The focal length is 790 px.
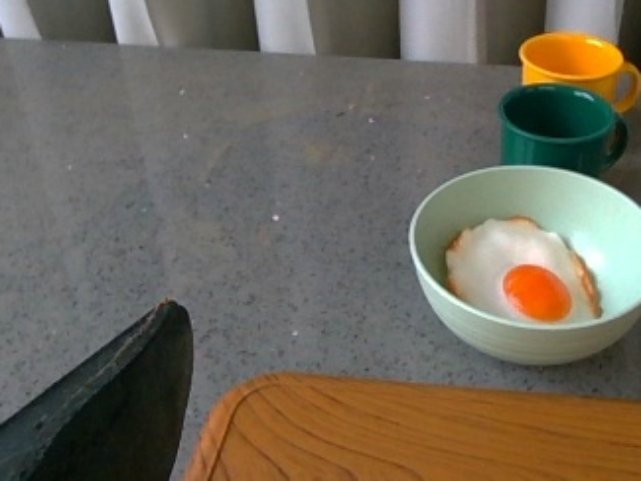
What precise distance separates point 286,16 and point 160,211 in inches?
9.81

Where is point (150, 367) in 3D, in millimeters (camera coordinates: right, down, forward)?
(-18, 14, 91)

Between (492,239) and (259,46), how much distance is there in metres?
0.389

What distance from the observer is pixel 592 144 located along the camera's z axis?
452 millimetres

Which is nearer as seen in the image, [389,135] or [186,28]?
[389,135]

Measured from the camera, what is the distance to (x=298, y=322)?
440 millimetres

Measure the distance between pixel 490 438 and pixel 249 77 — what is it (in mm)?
421

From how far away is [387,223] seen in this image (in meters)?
0.503

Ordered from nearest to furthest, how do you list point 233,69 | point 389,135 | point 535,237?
point 535,237
point 389,135
point 233,69

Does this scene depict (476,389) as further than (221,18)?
No

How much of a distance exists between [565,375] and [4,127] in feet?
1.528

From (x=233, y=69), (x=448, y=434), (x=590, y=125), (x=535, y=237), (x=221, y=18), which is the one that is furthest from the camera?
(x=221, y=18)

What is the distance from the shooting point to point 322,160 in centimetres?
56.6

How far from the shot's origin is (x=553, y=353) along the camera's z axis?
357 millimetres

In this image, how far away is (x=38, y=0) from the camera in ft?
2.443

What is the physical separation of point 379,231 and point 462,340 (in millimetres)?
127

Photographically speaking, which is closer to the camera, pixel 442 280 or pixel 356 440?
pixel 356 440

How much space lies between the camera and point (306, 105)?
25.00 inches

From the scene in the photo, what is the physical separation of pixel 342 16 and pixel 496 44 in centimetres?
14.2

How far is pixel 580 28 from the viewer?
0.644 metres

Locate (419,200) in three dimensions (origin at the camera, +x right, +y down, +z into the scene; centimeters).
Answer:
(6.6, -2.7, 52.0)

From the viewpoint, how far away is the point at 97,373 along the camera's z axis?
8.8 centimetres

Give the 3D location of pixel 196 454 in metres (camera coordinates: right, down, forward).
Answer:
(-0.053, 0.093, 0.366)
